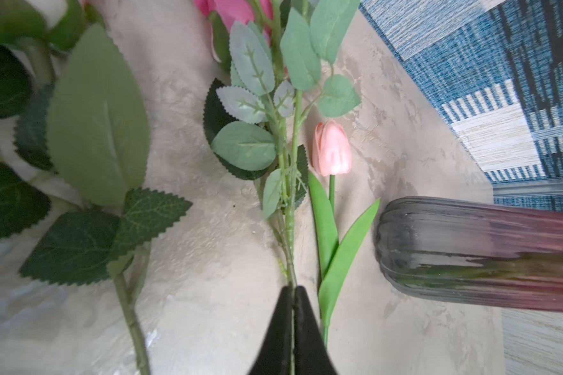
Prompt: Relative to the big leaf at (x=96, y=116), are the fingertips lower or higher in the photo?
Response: Lower.

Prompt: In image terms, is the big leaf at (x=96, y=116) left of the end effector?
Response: Yes.

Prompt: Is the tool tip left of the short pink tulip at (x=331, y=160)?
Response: Yes.

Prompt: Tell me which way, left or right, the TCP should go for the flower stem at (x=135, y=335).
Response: Left.

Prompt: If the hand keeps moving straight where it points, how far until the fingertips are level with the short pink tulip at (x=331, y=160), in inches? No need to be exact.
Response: 4 in.

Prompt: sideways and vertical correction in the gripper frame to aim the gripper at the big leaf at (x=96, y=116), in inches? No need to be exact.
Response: Left 3 in / up 3 in.

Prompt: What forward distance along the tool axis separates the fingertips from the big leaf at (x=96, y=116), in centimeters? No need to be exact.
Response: 3 cm.

